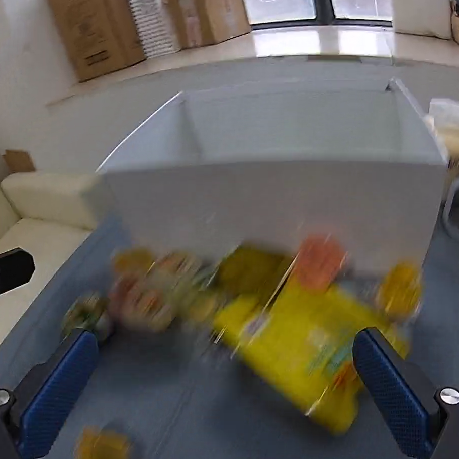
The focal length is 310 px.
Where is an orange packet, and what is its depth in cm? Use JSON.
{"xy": [321, 262], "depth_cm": 22.8}
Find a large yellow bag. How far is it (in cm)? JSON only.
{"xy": [293, 347], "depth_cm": 19.6}
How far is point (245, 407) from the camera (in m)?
0.20
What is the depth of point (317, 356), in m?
0.18
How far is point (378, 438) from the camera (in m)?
0.15
